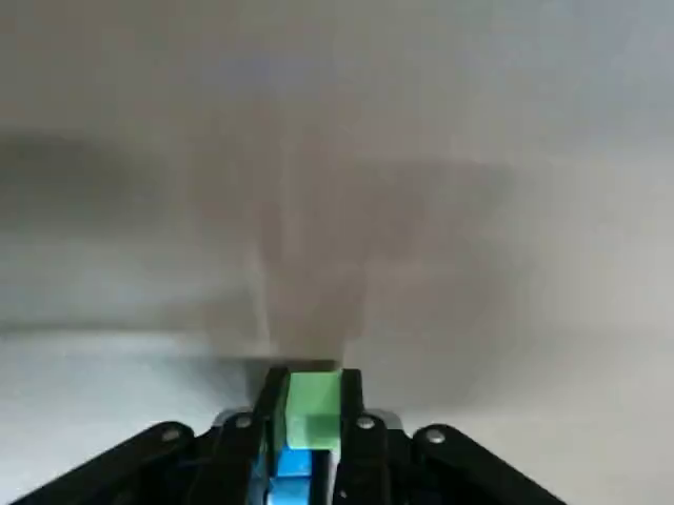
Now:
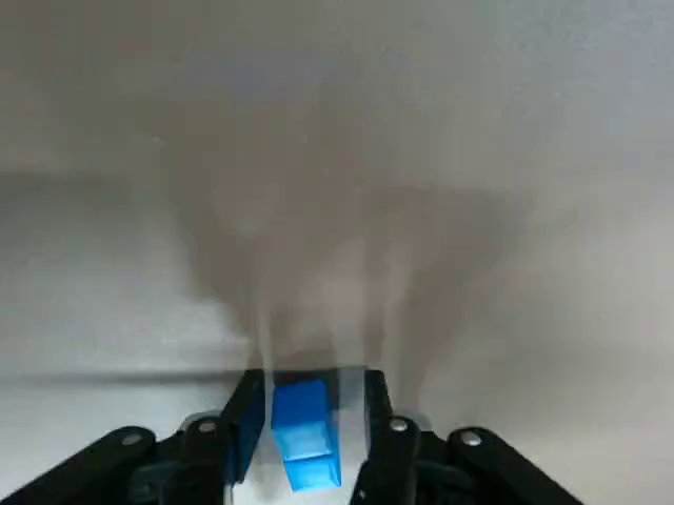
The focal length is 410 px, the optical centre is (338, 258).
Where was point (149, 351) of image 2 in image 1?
[132, 379]
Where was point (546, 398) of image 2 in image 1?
[495, 424]
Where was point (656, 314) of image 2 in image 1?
[596, 355]
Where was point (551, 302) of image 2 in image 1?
[499, 344]
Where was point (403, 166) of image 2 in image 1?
[361, 229]
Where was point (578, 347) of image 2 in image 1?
[525, 382]
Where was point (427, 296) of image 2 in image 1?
[384, 337]
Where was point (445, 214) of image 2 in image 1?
[400, 269]
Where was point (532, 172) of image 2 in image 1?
[479, 235]
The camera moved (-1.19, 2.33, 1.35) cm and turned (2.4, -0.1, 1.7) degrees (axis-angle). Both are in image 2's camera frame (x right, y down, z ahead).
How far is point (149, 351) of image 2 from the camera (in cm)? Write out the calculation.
In image 1: (132, 379)
Lens distortion: small
Without the rotation = (132, 379) rotated by (-2.4, 0.1, -1.7) degrees = (134, 404)
Shift in y = 404 - 351 = 53 px
Pixels from centre = 404 - 258 = 146 px
Depth = (focal length * move down - pixels from centre * move ahead) / shift = (410 * 2.33 - 146 * 1.35) / 53 = (955.3 - 197.1) / 53 = 758.2 / 53 = 14.3 cm
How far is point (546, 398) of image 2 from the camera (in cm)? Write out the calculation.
In image 1: (495, 424)
Lens distortion: small
Without the rotation = (495, 424) rotated by (-2.4, 0.1, -1.7) degrees = (504, 440)
Shift in x = 504 - 546 = -42 px
Pixels from centre = 504 - 338 = 166 px
Depth = (focal length * move right - pixels from centre * move ahead) / shift = (410 * (-1.19) - 166 * 1.35) / (-42) = (-487.9 - 224.1) / (-42) = -712 / (-42) = 17.0 cm
